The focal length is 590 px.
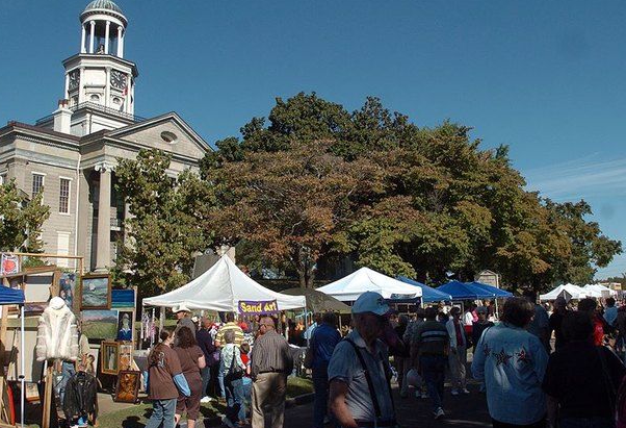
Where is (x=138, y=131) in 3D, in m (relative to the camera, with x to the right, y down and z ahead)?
(-14.31, -6.75, 48.44)

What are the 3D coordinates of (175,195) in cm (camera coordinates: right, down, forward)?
(-798, -108, 3422)

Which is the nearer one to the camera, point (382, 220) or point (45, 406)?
point (45, 406)

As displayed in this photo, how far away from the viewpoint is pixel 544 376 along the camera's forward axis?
16.3ft

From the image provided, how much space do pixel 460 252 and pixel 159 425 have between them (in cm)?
3123

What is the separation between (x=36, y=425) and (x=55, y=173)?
128 ft

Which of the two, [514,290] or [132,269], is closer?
[132,269]

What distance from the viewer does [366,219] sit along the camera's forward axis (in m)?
36.9

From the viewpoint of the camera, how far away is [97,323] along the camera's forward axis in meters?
17.5

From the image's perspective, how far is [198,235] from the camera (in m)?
33.7

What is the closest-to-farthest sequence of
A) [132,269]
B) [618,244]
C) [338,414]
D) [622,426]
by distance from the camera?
[622,426]
[338,414]
[132,269]
[618,244]

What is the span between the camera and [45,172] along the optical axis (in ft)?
147

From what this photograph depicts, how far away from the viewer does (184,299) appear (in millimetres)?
14897

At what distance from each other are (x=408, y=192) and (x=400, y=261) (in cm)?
644

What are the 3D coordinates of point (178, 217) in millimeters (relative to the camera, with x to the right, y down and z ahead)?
(-7641, 176, 33556)

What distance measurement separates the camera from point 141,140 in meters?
48.5

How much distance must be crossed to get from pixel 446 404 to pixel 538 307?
297 centimetres

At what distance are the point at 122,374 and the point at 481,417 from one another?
299 inches

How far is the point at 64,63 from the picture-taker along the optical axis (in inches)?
2444

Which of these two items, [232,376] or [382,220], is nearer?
[232,376]

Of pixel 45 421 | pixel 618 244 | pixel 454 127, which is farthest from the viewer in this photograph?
pixel 618 244

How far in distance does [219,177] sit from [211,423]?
2651cm

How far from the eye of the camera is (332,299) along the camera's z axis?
20.1 metres
